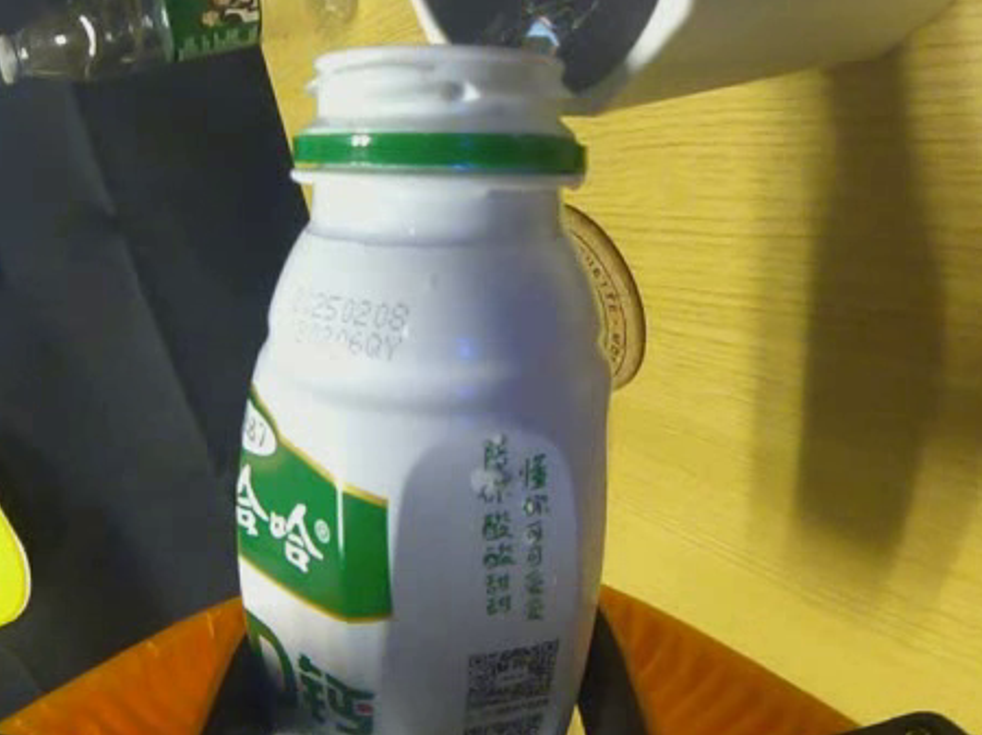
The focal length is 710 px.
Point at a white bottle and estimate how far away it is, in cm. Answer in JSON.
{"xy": [430, 380], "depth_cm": 8.1}
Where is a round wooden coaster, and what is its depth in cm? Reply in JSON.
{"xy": [625, 330], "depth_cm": 27.2}
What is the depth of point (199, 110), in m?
0.685
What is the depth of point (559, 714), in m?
0.097
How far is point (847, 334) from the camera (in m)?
0.188
